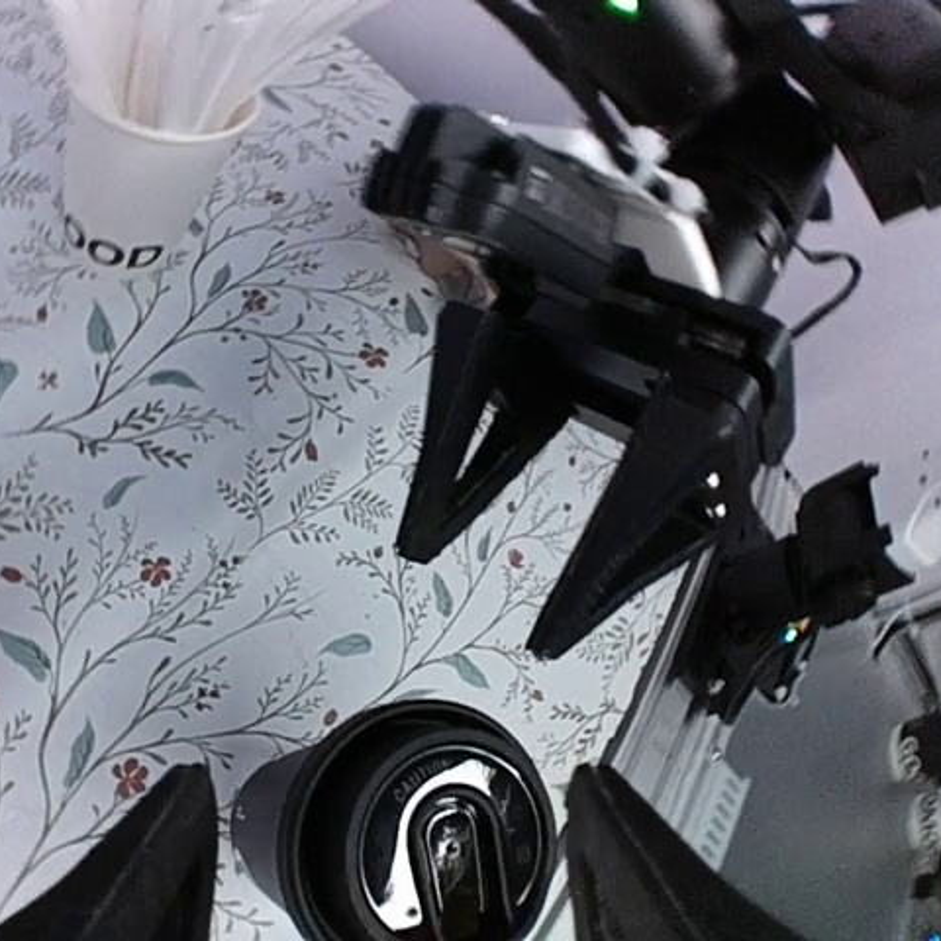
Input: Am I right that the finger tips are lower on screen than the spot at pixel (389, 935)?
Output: no
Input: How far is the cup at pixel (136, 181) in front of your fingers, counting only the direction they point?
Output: 0.217 m
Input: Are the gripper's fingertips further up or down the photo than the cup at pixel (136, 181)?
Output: down
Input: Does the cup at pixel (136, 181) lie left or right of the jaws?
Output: left
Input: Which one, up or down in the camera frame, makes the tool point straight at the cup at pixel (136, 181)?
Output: up
